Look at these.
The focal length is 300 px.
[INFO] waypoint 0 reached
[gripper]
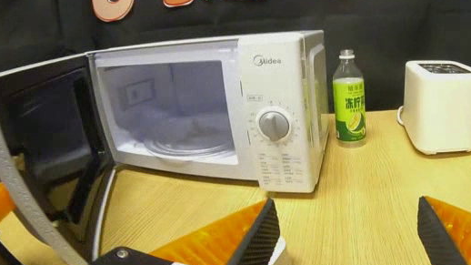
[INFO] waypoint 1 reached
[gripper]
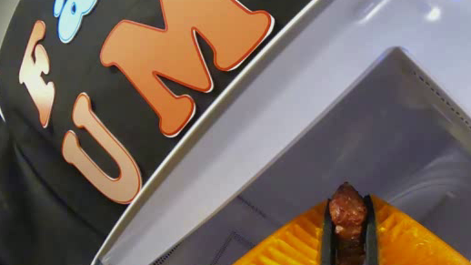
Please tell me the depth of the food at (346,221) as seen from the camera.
11.2 centimetres.
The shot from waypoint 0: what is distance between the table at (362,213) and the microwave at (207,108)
43.0 centimetres.
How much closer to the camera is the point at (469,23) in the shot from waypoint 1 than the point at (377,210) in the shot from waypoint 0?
27.9 centimetres.
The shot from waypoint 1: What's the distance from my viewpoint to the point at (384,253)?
8.5 centimetres.
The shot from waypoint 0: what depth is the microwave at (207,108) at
66.5 centimetres.
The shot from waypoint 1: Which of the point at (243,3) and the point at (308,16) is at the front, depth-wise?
The point at (308,16).
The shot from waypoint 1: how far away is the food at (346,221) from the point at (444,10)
10.2 centimetres.
